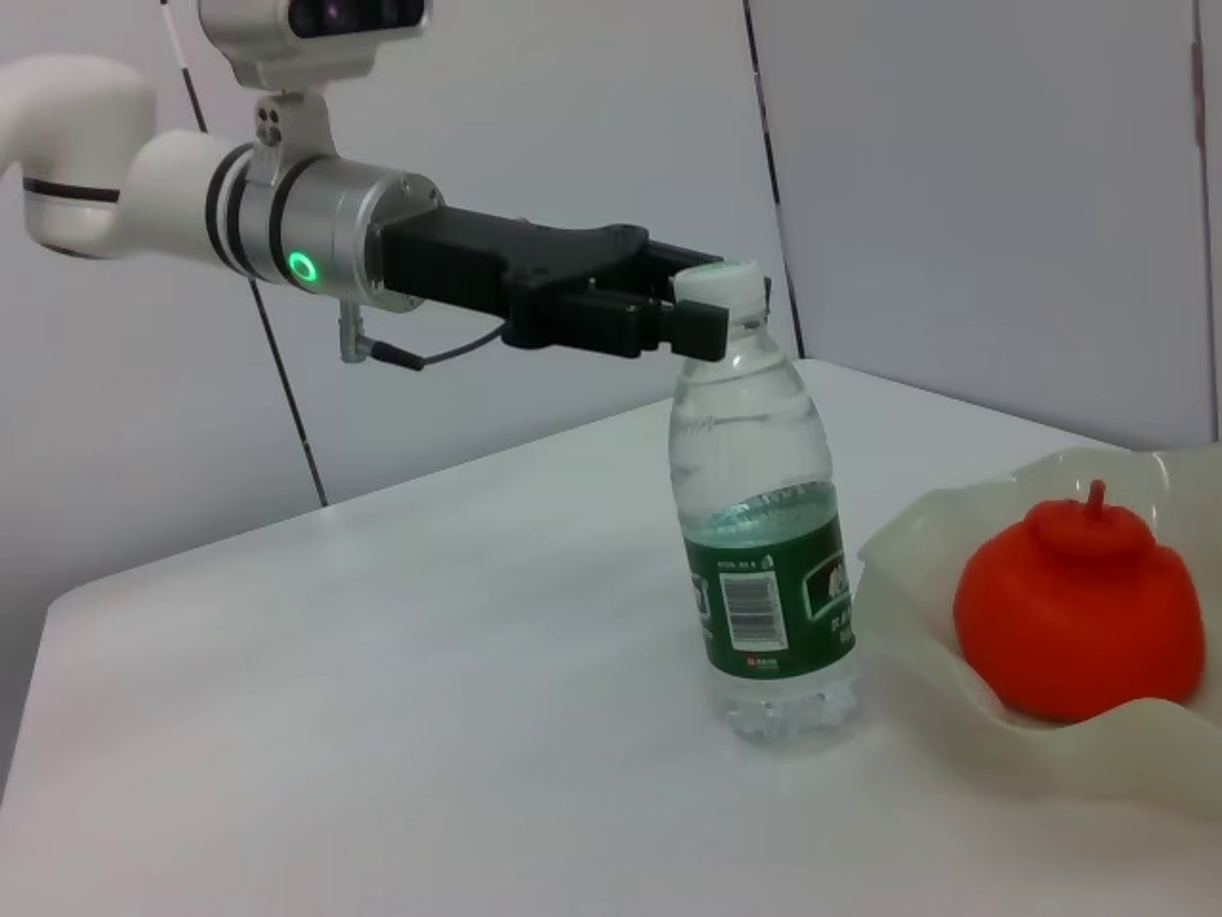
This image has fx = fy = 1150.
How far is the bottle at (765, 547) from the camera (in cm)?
44.3
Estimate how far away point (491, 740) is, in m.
0.503
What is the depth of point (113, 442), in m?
0.818
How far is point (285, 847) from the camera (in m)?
0.461
